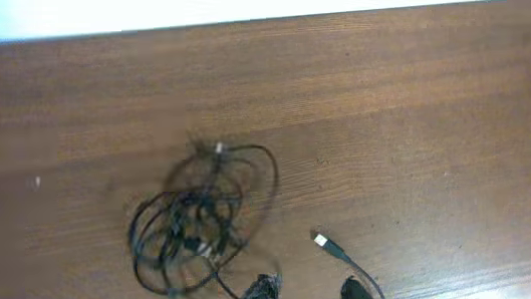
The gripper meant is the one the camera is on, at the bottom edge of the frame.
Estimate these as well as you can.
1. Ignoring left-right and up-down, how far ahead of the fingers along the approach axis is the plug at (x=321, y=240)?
Something like 0.260 m.
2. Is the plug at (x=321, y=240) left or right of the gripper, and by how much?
Best guess: 0.008 m right.
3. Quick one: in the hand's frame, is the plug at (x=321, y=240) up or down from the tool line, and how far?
It's 0.172 m down in the gripper's frame.
